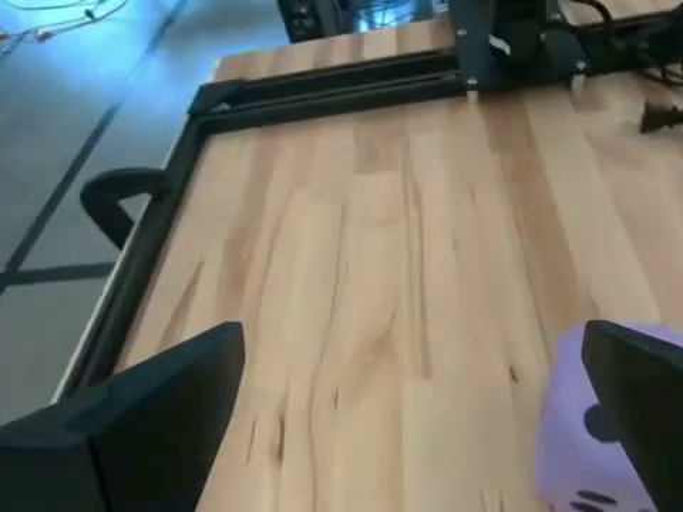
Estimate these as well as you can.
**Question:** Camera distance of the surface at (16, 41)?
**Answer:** Approximately 3789 mm

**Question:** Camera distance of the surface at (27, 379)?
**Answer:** Approximately 1569 mm

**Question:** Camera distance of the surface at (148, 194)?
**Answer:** Approximately 500 mm

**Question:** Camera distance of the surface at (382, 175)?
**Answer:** Approximately 445 mm

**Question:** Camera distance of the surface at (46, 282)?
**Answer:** Approximately 1864 mm

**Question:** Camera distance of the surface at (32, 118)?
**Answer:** Approximately 2851 mm

